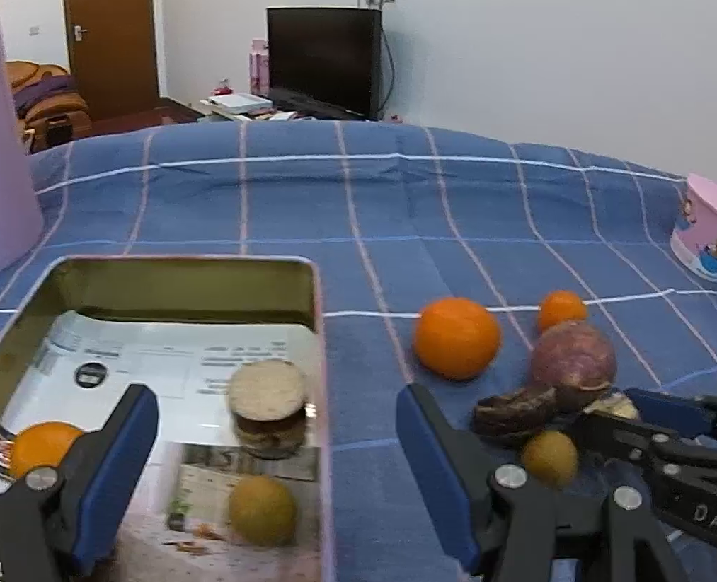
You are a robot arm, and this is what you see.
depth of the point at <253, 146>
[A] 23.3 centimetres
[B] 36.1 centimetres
[B] 36.1 centimetres
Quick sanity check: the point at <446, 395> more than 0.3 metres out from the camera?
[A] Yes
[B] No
[B] No
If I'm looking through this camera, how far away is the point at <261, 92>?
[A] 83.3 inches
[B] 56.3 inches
[A] 83.3 inches
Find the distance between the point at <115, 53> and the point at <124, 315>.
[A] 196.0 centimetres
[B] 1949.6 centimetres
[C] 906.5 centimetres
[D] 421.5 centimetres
[D] 421.5 centimetres
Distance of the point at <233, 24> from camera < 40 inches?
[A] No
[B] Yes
[A] No
